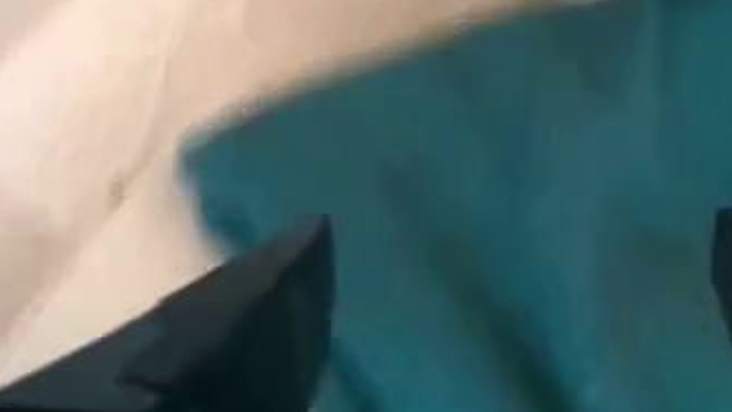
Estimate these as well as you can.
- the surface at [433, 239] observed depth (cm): 20
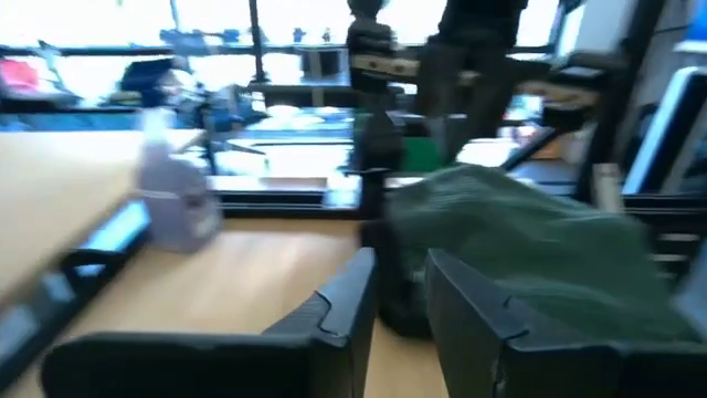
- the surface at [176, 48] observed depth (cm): 262
